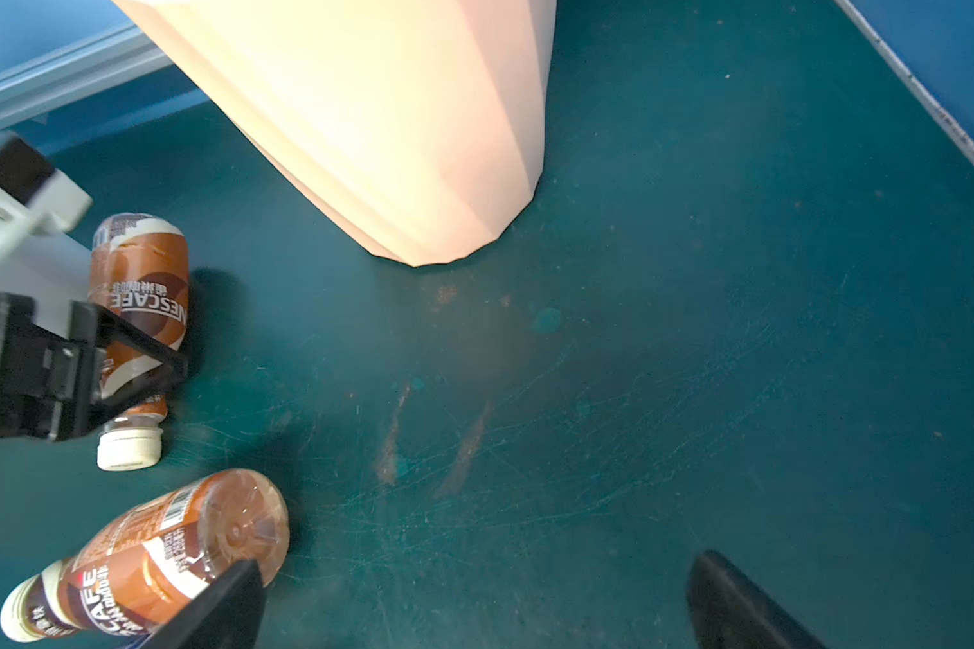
When adding a border on one side to centre the brown-labelled bottle seen at (137, 276), which side gets the border, right or left?
Answer: left
If a grasp were aimed at the exact centre of this view, on which side of the gripper would the brown bottle seen at (171, 544) be, right or left?
Answer: left
From the camera's perspective, if the gripper moves sideways to knock the brown-labelled bottle seen at (137, 276) aside, is the gripper side farthest from the brown-labelled bottle seen at (137, 276) its left or right?
Answer: right
